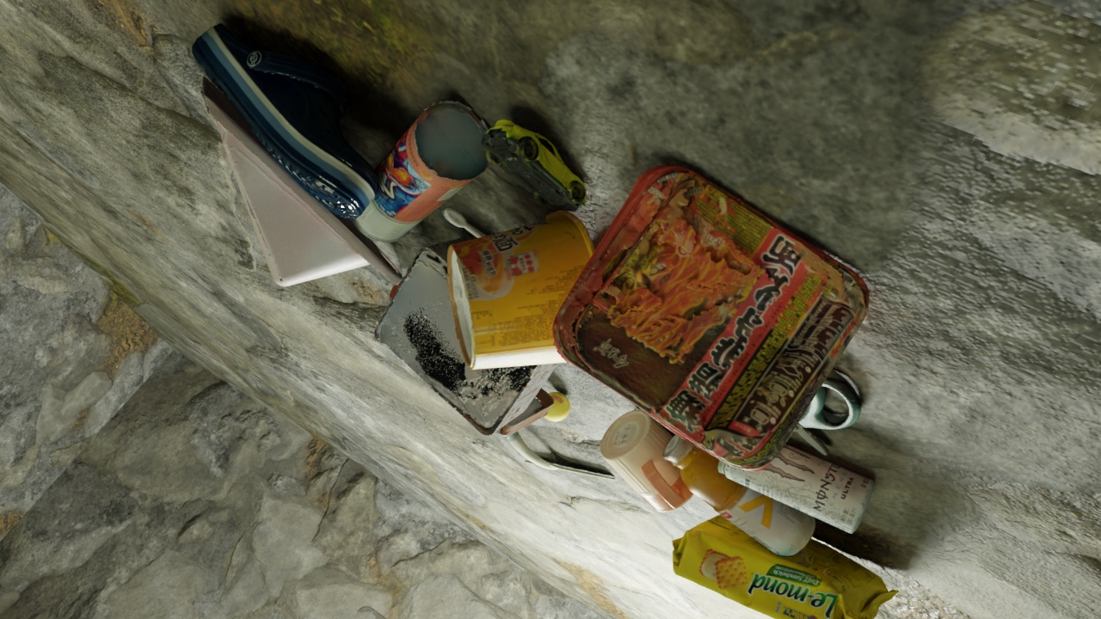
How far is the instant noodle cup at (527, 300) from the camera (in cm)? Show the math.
Opposite edges: (553, 212), (553, 364)
Actual size ≈ 13.2 cm
Size in the image = 364 - 212 = 152 px
Focal length ≈ 790 px
Distance from the camera = focal length * actual size / size in the image = 790 * 13.2 / 152 = 68.6 cm
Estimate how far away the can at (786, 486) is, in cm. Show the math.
Opposite edges: (719, 461), (860, 522)
Actual size ≈ 15.9 cm
Size in the image = sqrt((860 - 719)^2 + (522 - 461)^2) = 154 px
Distance from the camera = focal length * actual size / size in the image = 790 * 15.9 / 154 = 81.6 cm
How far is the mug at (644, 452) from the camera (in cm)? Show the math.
Opposite edges: (610, 425), (690, 498)
Actual size ≈ 13.3 cm
Size in the image = sqrt((690 - 610)^2 + (498 - 425)^2) = 108 px
Distance from the camera = focal length * actual size / size in the image = 790 * 13.3 / 108 = 97.3 cm
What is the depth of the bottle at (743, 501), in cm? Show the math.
Opposite edges: (663, 453), (809, 542)
Actual size ≈ 19.9 cm
Size in the image = sqrt((809 - 663)^2 + (542 - 453)^2) = 171 px
Distance from the camera = focal length * actual size / size in the image = 790 * 19.9 / 171 = 91.9 cm
